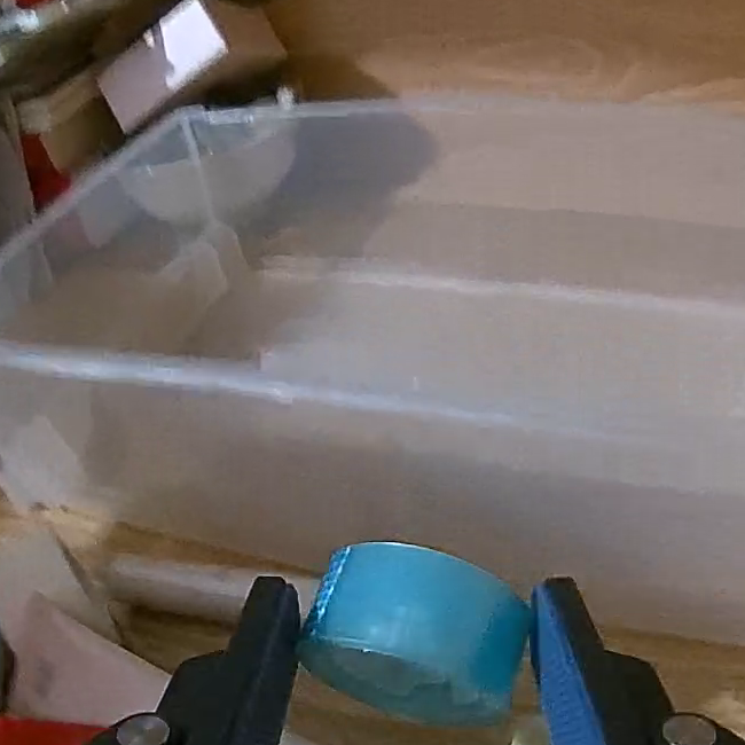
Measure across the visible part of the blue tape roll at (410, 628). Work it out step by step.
Physical size ≈ 3.6 cm
Opposite edges: (311, 607), (521, 659)
Size in pixels = √((521 − 311)² + (659 − 607)²) = 216 px
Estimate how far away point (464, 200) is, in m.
0.268
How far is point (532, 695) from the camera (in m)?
0.160
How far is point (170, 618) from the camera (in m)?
0.189
